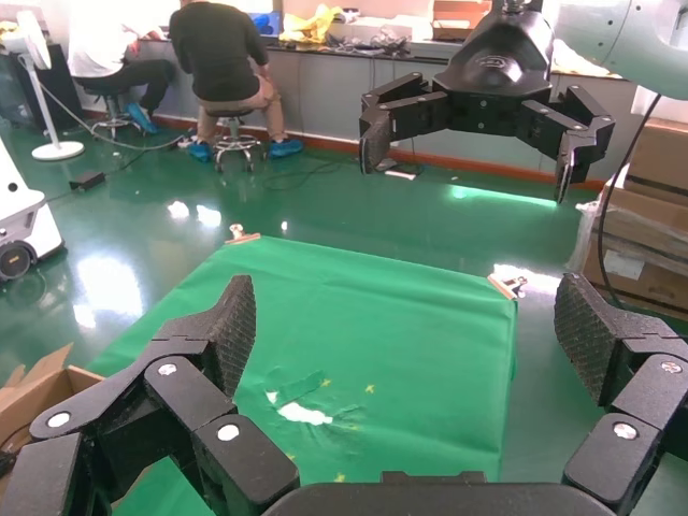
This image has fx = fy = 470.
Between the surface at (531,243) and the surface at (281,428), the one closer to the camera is the surface at (281,428).
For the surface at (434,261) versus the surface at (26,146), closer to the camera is the surface at (434,261).
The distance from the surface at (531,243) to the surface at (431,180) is 0.95 m.
